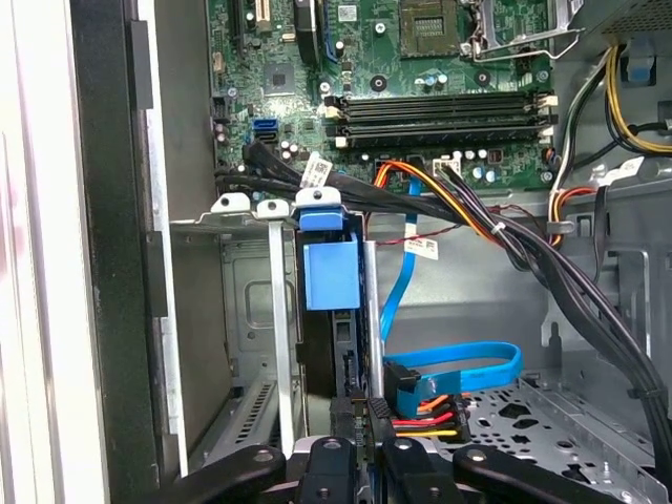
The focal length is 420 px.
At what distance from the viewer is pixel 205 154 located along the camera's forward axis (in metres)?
0.272

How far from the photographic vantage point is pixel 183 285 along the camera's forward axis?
0.227 m

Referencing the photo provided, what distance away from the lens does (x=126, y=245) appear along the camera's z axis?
14.7 cm

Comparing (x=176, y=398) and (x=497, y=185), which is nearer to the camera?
(x=176, y=398)

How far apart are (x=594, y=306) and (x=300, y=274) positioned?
0.169 meters

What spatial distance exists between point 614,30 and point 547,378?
24.7cm

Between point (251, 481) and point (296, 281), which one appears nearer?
point (251, 481)

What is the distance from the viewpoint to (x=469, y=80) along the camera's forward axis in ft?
0.982

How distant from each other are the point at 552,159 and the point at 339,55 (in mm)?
169

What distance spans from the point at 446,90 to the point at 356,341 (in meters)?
0.214

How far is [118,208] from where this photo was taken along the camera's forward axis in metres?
0.146

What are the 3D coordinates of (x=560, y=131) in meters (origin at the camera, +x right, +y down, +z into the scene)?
(0.168, -0.093, 0.306)

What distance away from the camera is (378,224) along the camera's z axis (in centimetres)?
31.2

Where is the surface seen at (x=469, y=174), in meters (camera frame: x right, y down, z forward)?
(0.098, -0.059, 0.300)

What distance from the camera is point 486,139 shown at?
29.1cm

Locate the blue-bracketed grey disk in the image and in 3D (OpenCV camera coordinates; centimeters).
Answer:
[331,269], at (-0.1, 0.5, 16.3)

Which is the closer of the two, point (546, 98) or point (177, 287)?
point (177, 287)

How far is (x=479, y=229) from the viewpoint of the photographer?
0.250m
